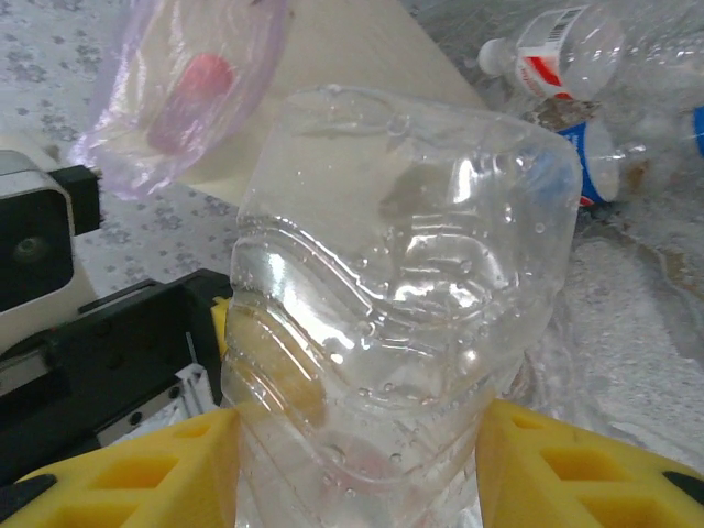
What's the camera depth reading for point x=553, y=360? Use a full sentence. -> Point x=553, y=360 sits 298 mm from the camera.
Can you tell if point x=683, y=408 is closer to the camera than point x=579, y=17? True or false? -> True
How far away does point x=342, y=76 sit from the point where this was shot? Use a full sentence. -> The distance from the camera to point x=342, y=76 comes out to 289 mm.
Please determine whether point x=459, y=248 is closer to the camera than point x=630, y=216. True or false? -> True
